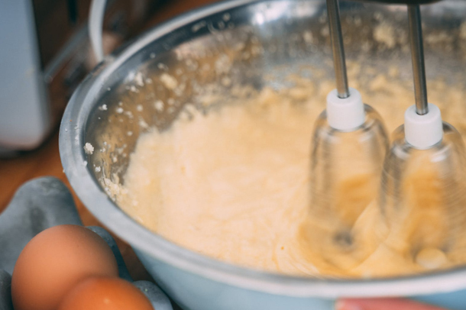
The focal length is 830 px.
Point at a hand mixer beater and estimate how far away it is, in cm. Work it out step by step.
Position in the image: (427, 175)
Endpoints: (413, 4), (432, 267)
Size in pixels = √((432 - 413)² + (267 - 4)²) = 264 px
Actual size ≈ 13.3 cm
Distance from the camera = focal length · actual size / size in pixels = 830 · 13.3 / 264 = 41.8 cm
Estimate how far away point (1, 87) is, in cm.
52.6
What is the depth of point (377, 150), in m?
0.438
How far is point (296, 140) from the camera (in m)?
0.537
